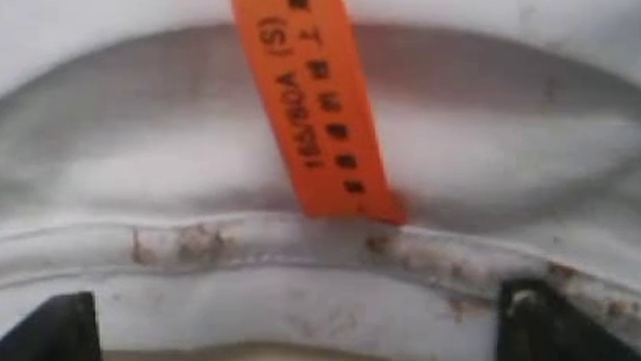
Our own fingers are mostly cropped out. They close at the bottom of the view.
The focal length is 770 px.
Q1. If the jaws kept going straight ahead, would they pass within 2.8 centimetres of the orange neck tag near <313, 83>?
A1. No.

